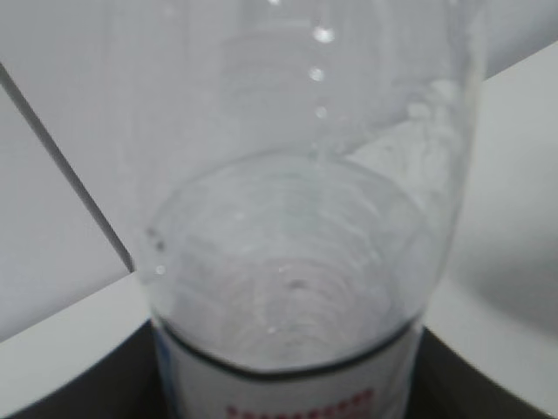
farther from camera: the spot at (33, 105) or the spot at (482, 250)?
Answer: spot at (33, 105)
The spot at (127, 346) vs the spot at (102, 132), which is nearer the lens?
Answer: spot at (127, 346)
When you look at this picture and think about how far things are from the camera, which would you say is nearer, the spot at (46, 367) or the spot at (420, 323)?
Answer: spot at (420, 323)
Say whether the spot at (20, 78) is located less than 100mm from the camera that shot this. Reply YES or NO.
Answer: NO.
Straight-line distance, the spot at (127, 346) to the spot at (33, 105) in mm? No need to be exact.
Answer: 294
